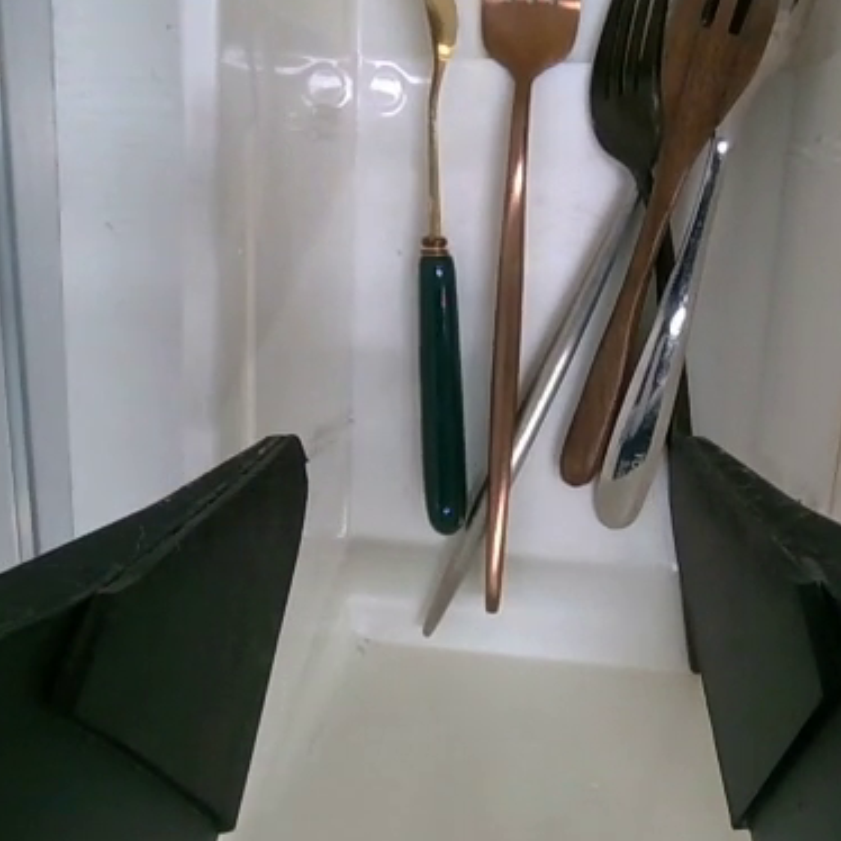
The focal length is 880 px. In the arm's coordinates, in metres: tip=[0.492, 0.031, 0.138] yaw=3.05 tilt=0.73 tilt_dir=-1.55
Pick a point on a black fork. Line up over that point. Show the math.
Black fork: at (635, 34)
Going straight down, the gripper lands at: (531, 354)
Offset right in the picture ≈ 0.028 m
Offset up in the picture ≈ 0.085 m
Picture right, in the arm's axes = (cos(yaw), sin(yaw)) = (cos(3.05), sin(3.05)) = (-0.996, 0.091)
Picture up, in the arm's axes = (-sin(yaw), cos(yaw)) = (-0.091, -0.996)
Move = offset right × picture right + offset up × picture up = 0.028 × (-0.996, 0.091) + 0.085 × (-0.091, -0.996) = (-0.036, -0.082) m
New position = tip + move = (0.492, 0.031) + (-0.036, -0.082) = (0.456, -0.051) m
Distance to move = √((-0.036)² + (-0.082)²) = 0.090 m
Already lined up (within 0.02 m)? 0.090 ≥ 0.02, so no
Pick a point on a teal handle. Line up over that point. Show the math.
Teal handle: at (444, 324)
Going straight down, the gripper lands at: (531, 354)
Offset right in the picture ≈ -0.024 m
Offset up in the picture ≈ 0.010 m
Picture right, in the arm's axes = (cos(yaw), sin(yaw)) = (cos(3.05), sin(3.05)) = (-0.996, 0.091)
Picture up, in the arm's axes = (-sin(yaw), cos(yaw)) = (-0.091, -0.996)
Move = offset right × picture right + offset up × picture up = -0.024 × (-0.996, 0.091) + 0.010 × (-0.091, -0.996) = (0.023, -0.012) m
New position = tip + move = (0.492, 0.031) + (0.023, -0.012) = (0.515, 0.019) m
Distance to move = √(0.023² + (-0.012)²) = 0.026 m
Already lined up (within 0.02 m)? 0.026 ≥ 0.02, so no
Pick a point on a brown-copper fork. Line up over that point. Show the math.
Brown-copper fork: at (711, 77)
Going straight down, the gripper lands at: (531, 354)
Offset right in the picture ≈ 0.047 m
Offset up in the picture ≈ 0.073 m
Picture right, in the arm's axes = (cos(yaw), sin(yaw)) = (cos(3.05), sin(3.05)) = (-0.996, 0.091)
Picture up, in the arm's axes = (-sin(yaw), cos(yaw)) = (-0.091, -0.996)
Move = offset right × picture right + offset up × picture up = 0.047 × (-0.996, 0.091) + 0.073 × (-0.091, -0.996) = (-0.053, -0.068) m
New position = tip + move = (0.492, 0.031) + (-0.053, -0.068) = (0.439, -0.037) m
Distance to move = √((-0.053)² + (-0.068)²) = 0.086 m
Already lined up (within 0.02 m)? 0.086 ≥ 0.02, so no
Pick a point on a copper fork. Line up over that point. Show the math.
Copper fork: at (520, 145)
Going straight down, the gripper lands at: (531, 354)
Offset right in the picture ≈ -0.001 m
Offset up in the picture ≈ 0.059 m
Picture right, in the arm's axes = (cos(yaw), sin(yaw)) = (cos(3.05), sin(3.05)) = (-0.996, 0.091)
Picture up, in the arm's axes = (-sin(yaw), cos(yaw)) = (-0.091, -0.996)
Move = offset right × picture right + offset up × picture up = -0.001 × (-0.996, 0.091) + 0.059 × (-0.091, -0.996) = (-0.004, -0.059) m
New position = tip + move = (0.492, 0.031) + (-0.004, -0.059) = (0.488, -0.028) m
Distance to move = √((-0.004)² + (-0.059)²) = 0.059 m
Already lined up (within 0.02 m)? 0.059 ≥ 0.02, so no
